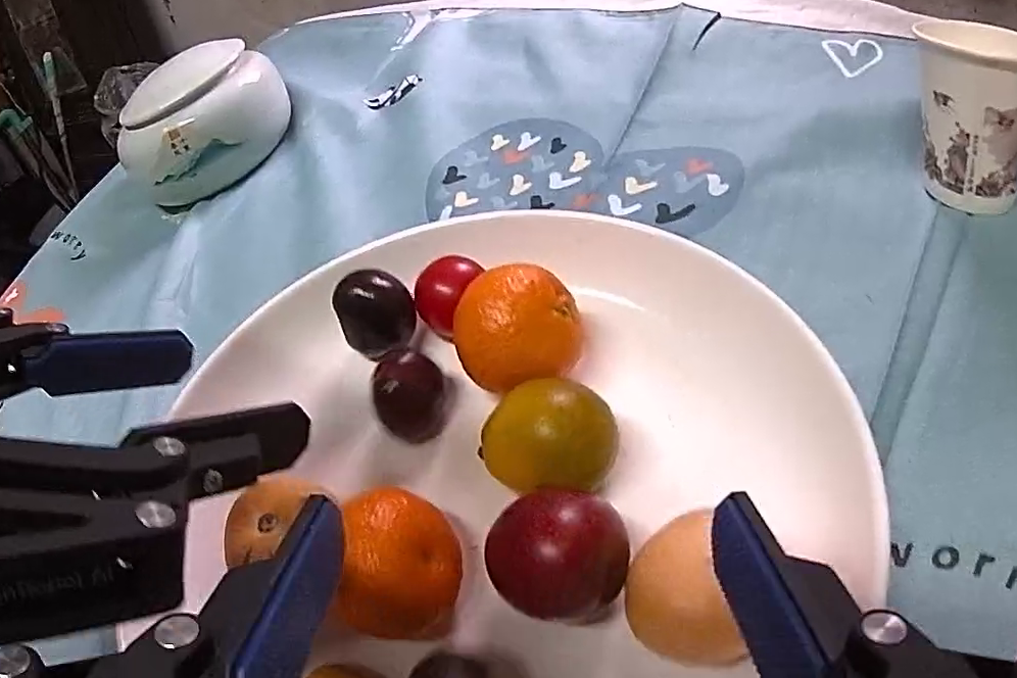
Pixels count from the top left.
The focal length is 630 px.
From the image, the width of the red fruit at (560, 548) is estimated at 3.9 cm.
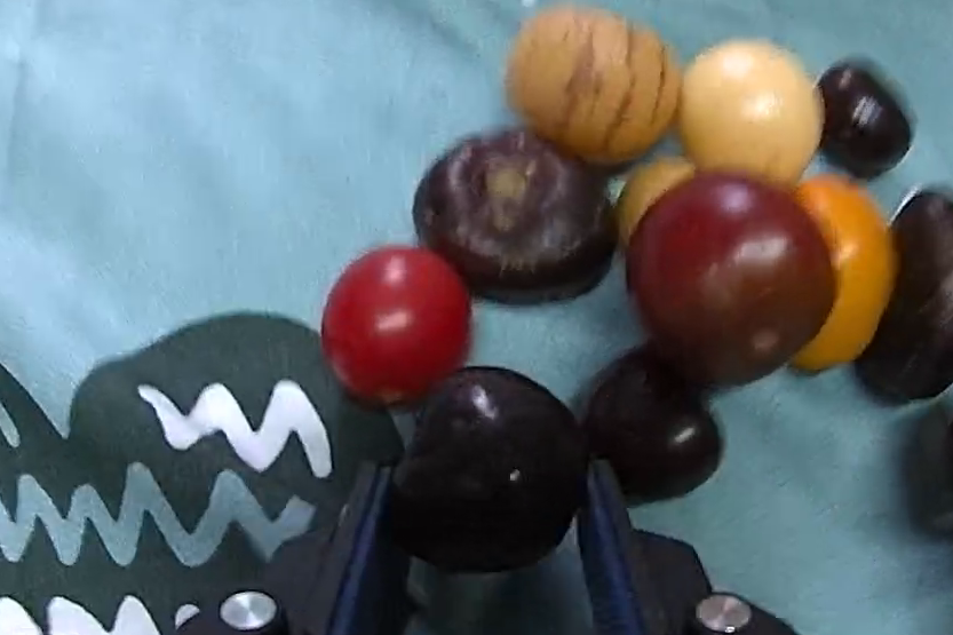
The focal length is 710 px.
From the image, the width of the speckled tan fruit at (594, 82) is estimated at 4.0 cm.
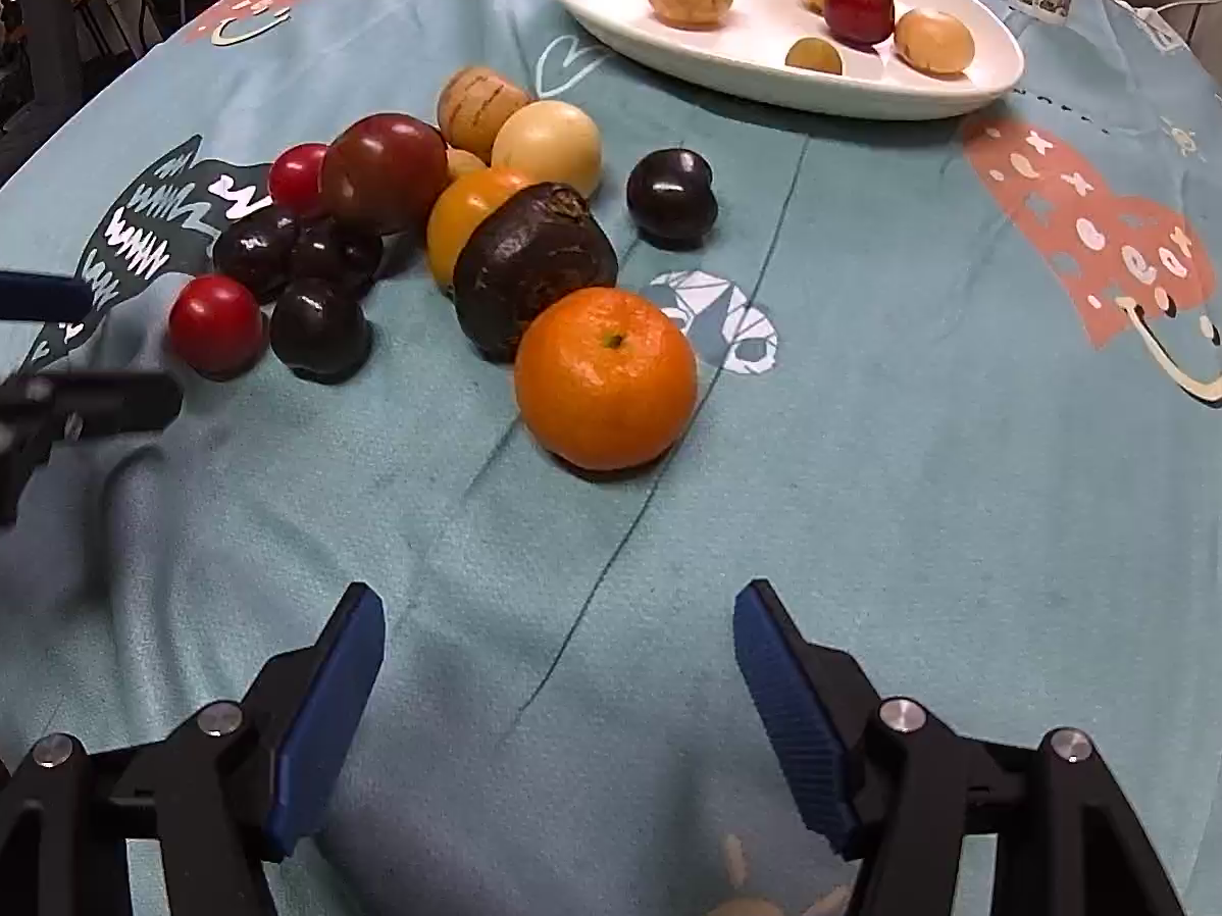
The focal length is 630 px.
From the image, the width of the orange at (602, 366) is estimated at 4.2 cm.
